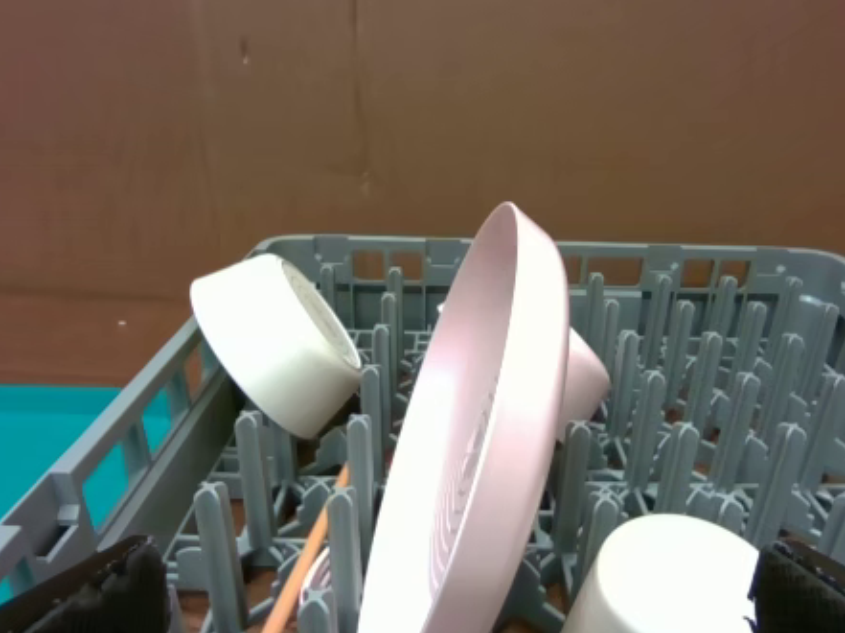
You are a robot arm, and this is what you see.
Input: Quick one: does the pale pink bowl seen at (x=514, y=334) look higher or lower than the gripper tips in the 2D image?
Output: higher
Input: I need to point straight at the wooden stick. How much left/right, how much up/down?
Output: 7.3 centimetres left / 13.3 centimetres down
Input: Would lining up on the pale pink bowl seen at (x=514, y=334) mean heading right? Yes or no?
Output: yes
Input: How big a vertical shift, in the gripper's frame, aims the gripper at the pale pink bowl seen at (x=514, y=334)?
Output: 0.8 centimetres up
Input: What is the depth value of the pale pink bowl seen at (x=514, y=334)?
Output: 15.5 centimetres
